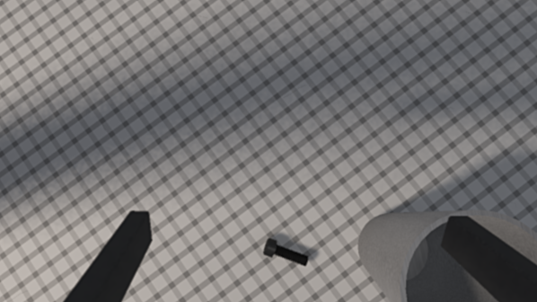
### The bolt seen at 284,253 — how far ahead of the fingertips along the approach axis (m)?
approx. 0.113 m

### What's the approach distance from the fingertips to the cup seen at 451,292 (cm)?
approx. 7.8 cm

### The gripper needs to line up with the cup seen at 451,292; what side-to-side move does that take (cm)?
13.6 cm right

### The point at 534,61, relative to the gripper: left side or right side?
right

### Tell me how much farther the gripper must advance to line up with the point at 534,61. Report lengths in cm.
approx. 18.9 cm

